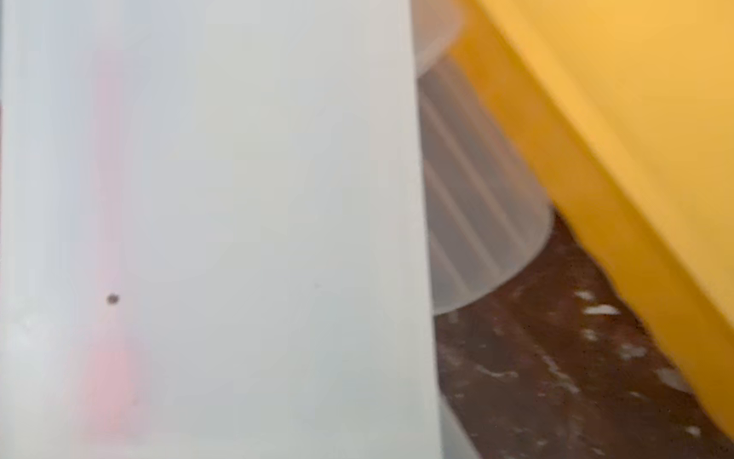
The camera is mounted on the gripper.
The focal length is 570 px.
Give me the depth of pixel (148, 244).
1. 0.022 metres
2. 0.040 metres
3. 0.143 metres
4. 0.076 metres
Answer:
4
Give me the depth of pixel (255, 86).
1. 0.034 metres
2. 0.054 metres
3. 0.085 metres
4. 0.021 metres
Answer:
3
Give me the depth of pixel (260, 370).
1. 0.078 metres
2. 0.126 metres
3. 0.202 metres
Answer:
1
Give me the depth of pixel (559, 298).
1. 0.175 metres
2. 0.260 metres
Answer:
2
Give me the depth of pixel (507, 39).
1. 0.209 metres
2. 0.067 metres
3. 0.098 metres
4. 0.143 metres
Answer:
1
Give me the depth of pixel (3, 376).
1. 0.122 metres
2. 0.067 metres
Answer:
2
